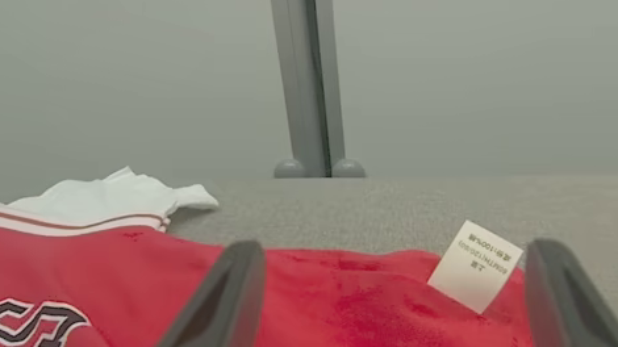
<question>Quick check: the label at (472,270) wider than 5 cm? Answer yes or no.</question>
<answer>no</answer>
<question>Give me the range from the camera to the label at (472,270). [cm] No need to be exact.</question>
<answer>25</answer>
